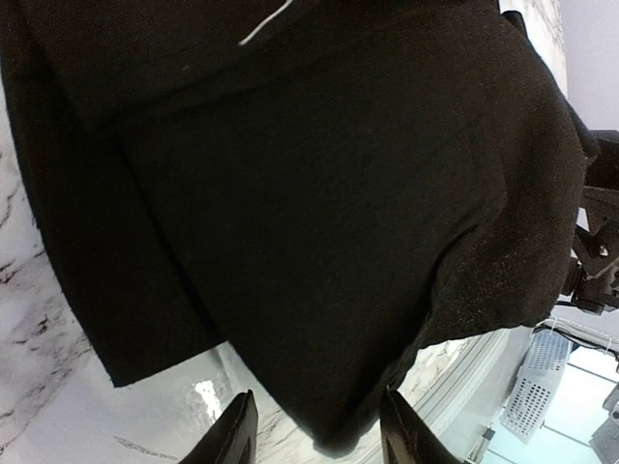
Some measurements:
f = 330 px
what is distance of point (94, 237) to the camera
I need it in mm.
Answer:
62 mm
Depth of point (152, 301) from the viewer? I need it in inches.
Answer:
2.9 in
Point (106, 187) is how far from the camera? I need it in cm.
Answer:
6.2 cm
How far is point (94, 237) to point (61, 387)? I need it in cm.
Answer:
4.6 cm
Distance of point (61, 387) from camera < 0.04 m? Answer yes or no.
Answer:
no
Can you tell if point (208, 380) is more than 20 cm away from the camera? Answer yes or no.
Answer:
no
